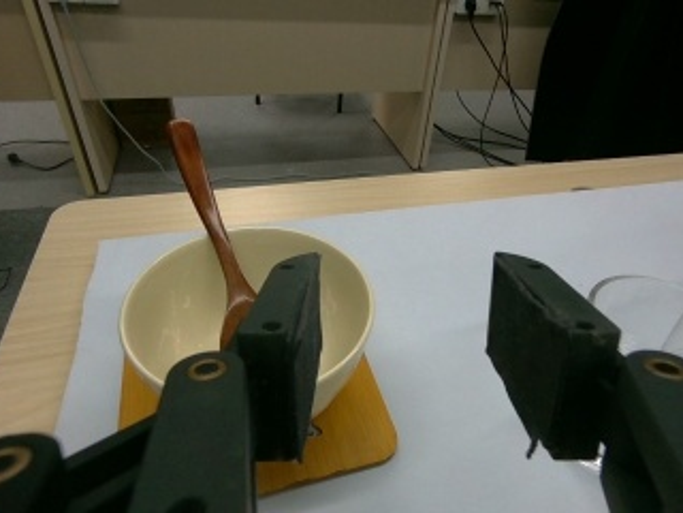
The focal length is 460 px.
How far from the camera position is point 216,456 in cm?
5.4

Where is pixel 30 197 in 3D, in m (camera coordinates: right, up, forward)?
(-1.041, 0.197, 1.608)

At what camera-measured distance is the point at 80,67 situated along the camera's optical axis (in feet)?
4.582

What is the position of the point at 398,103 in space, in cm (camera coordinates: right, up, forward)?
(24.6, 65.7, 198.4)

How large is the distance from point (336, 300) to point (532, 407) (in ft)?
0.632

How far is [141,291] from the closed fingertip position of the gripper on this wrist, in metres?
0.173

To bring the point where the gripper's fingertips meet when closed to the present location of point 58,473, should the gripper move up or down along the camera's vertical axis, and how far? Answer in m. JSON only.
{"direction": "down", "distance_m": 0.017}

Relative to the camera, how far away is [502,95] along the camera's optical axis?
241.0 cm

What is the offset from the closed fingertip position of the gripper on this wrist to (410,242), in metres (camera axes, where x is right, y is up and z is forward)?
(0.043, 0.019, 0.279)

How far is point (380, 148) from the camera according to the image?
2.063 metres

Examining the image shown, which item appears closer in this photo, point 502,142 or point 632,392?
point 632,392

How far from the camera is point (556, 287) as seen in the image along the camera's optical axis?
83mm

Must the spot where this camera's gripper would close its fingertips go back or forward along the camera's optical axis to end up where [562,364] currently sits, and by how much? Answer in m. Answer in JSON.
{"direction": "back", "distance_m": 0.043}

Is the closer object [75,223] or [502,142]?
[75,223]

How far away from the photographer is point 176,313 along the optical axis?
10.25 inches

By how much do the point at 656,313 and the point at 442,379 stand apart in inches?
4.92

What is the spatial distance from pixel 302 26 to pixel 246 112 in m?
0.885

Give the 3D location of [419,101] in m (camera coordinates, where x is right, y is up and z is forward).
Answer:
(0.303, 0.598, 1.776)

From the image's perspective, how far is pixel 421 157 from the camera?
189.2 cm

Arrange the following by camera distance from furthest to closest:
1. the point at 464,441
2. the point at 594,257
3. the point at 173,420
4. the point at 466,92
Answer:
the point at 466,92 > the point at 594,257 > the point at 464,441 > the point at 173,420

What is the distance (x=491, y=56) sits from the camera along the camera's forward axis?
1653 millimetres

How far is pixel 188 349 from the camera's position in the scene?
0.263 m

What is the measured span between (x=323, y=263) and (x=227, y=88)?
142.6 cm

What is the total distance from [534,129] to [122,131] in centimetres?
158.3

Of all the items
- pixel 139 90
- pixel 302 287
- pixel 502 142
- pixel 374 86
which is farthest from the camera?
pixel 502 142

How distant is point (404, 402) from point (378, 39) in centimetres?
151.9

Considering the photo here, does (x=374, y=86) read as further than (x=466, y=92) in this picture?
No
